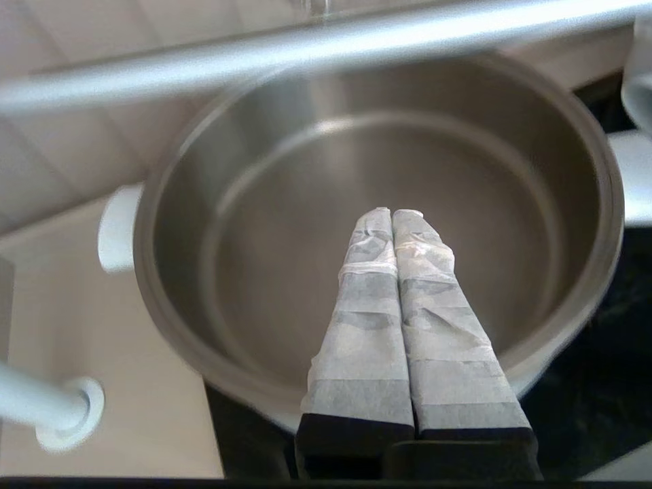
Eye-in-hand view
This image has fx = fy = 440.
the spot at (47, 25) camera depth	38.0 cm
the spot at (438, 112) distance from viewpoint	42.6 cm
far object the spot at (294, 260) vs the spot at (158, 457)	the spot at (294, 260)
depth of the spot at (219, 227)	40.4 cm
